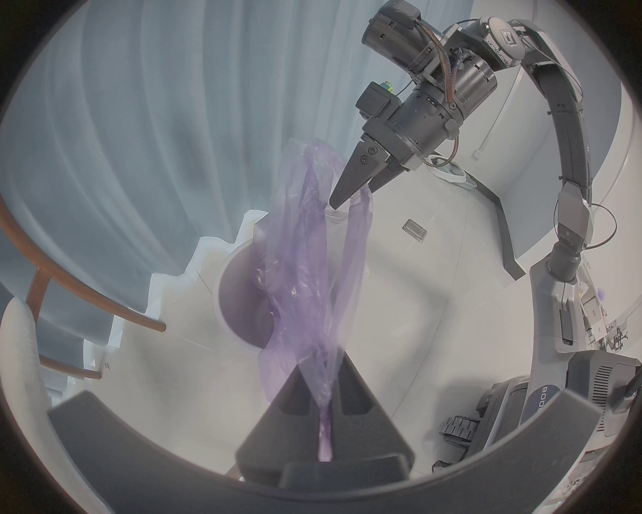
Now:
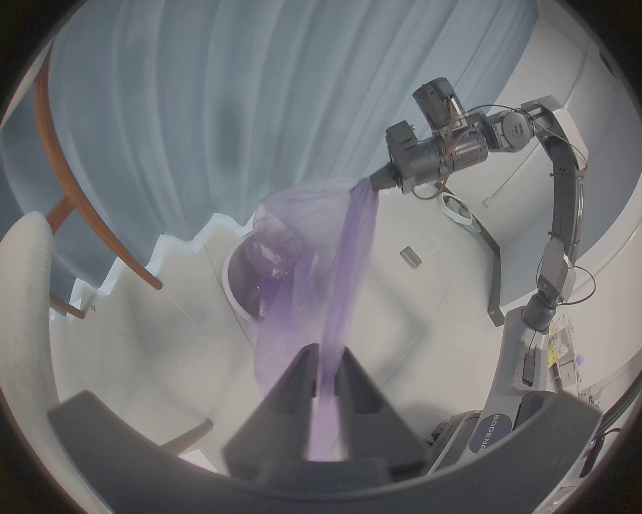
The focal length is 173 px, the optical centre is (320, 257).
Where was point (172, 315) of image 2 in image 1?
[184, 354]
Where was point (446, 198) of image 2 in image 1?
[434, 160]
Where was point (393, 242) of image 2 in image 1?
[392, 220]
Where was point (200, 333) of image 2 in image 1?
[217, 366]
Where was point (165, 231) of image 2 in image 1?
[154, 270]
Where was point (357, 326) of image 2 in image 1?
[377, 317]
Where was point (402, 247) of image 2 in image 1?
[404, 221]
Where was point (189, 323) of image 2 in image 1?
[203, 358]
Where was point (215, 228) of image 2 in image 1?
[205, 252]
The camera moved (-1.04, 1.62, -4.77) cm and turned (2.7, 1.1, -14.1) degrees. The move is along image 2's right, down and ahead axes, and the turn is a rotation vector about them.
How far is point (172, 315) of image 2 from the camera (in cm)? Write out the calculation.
In image 1: (184, 354)
Lens distortion: too large to triangulate
Depth ≈ 39.4 cm
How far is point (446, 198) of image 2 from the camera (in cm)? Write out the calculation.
In image 1: (434, 160)
Lens distortion: too large to triangulate
Depth ≈ 150.3 cm
